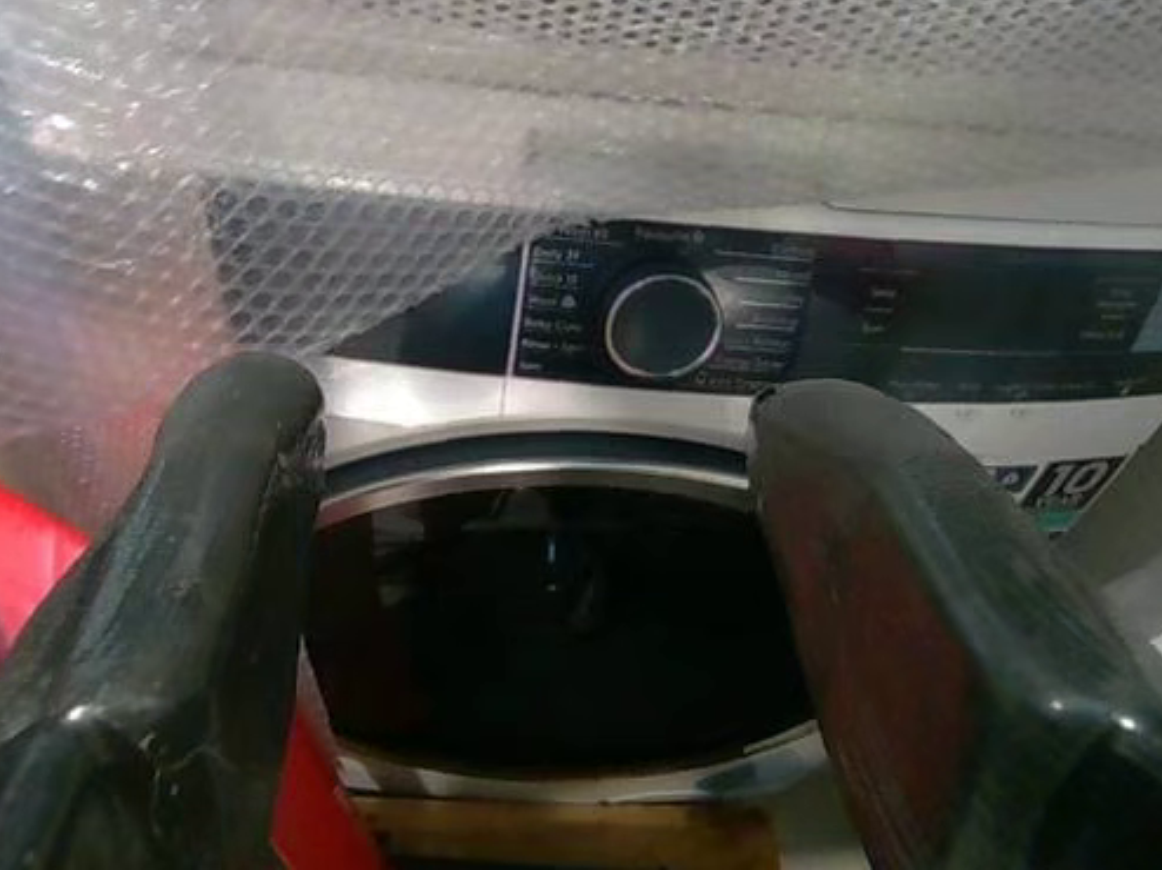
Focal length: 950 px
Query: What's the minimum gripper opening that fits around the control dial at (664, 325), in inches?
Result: Approximately 1.9 in.
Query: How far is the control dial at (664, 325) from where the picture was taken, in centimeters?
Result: Approximately 39.8 cm.
